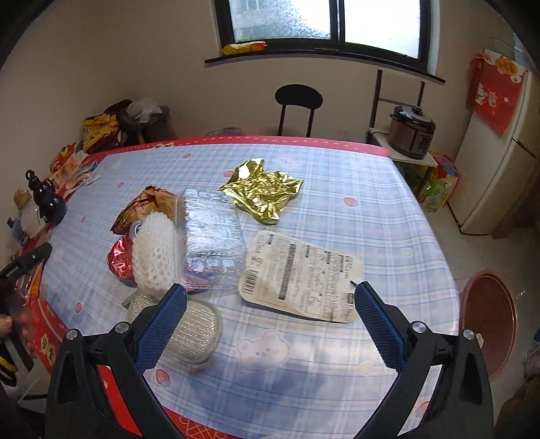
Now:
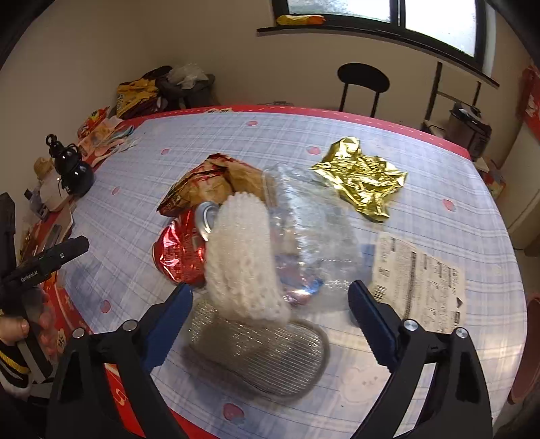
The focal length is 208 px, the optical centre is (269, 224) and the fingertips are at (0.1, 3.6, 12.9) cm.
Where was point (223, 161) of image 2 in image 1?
[153, 191]
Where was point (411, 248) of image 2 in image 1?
[291, 241]
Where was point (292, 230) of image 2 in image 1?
[185, 235]
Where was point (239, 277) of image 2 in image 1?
[147, 264]
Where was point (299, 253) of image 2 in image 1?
[187, 249]
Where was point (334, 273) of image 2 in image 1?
[217, 263]
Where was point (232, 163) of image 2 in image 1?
[158, 192]
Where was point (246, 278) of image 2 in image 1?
[152, 264]
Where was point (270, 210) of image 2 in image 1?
[176, 223]
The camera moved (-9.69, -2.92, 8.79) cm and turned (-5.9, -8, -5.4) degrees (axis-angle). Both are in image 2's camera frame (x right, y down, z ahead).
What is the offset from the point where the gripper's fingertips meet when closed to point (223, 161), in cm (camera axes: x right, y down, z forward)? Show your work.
Match in image 1: (153, 191)
Lens distortion: too large to triangulate
Estimated depth ≈ 27.6 cm
Right of the camera ≈ -6.3 cm
Down from the camera ≈ -8.7 cm
Offset = (right, down, depth) − fingertips = (-6.3, -8.7, 27.6) − (0.1, 3.6, 12.9) = (-6.4, -12.3, 14.7) cm
If I closed now, would that point be between the fingertips? no
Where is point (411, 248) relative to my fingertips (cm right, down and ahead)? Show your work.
Match in image 1: (291, 241)
Lens distortion: too large to triangulate
Estimated depth ≈ 20.2 cm
Right of the camera ≈ 16.8 cm
Down from the camera ≈ 2.8 cm
Offset = (right, down, depth) − fingertips = (16.8, 2.8, 20.2) − (0.1, 3.6, 12.9) = (16.7, -0.8, 7.3) cm
If I closed now, would that point be between the fingertips? no
